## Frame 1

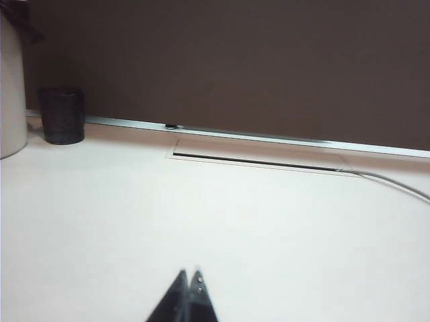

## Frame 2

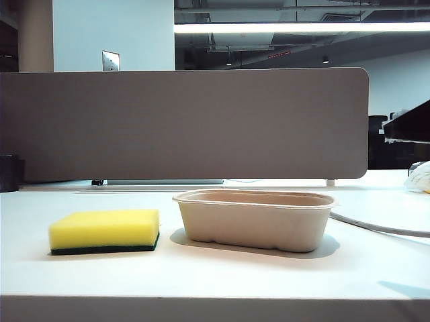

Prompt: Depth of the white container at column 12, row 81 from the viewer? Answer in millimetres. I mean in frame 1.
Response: Approx. 497 millimetres

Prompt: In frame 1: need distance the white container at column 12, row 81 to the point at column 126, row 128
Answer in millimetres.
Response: Approx. 265 millimetres

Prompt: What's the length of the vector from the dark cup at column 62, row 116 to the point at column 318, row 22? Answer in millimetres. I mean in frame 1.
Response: Approx. 537 millimetres

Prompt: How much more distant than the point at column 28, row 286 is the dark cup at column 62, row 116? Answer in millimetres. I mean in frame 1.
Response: Approx. 295 millimetres

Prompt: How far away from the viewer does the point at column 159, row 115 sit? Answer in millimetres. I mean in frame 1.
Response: Approx. 723 millimetres

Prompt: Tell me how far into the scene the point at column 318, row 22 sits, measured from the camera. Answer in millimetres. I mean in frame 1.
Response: Approx. 613 millimetres

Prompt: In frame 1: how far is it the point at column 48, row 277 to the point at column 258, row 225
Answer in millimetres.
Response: Approx. 257 millimetres

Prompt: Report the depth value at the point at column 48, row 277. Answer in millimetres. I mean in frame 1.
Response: Approx. 310 millimetres

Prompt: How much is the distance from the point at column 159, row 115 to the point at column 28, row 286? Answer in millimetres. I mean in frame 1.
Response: Approx. 486 millimetres

